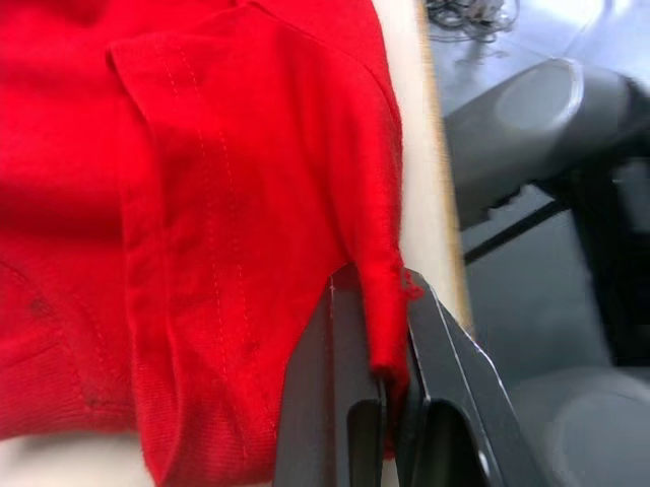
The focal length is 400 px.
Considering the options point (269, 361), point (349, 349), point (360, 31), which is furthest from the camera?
point (360, 31)

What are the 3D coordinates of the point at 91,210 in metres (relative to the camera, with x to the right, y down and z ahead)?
(-0.058, -0.008, 0.100)

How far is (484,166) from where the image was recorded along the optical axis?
1.084 feet

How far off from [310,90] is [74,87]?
75 mm

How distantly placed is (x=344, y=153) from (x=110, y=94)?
0.259 ft

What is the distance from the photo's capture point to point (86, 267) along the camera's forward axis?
3.86 inches

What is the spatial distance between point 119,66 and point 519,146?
0.288 metres

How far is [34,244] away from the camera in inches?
3.98

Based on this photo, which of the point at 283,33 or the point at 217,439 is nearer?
the point at 217,439

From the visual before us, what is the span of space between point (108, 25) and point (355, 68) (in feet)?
0.309

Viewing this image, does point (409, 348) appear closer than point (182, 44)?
Yes

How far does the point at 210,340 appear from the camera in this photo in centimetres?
8.7

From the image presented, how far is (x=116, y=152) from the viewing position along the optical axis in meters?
0.109

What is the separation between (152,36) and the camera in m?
0.127

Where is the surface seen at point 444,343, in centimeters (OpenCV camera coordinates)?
(2.0, 1.6, 6.4)

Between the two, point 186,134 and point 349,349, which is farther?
point 186,134

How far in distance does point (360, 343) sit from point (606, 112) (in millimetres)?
307

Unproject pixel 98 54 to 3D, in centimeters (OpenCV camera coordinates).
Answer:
(-7.3, -6.2, 12.9)

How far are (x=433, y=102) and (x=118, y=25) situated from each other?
0.371ft

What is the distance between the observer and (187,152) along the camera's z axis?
0.105 m

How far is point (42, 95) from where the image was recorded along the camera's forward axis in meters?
0.124

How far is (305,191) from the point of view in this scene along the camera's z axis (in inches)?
4.15

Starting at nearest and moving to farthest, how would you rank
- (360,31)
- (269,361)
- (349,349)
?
(349,349) < (269,361) < (360,31)
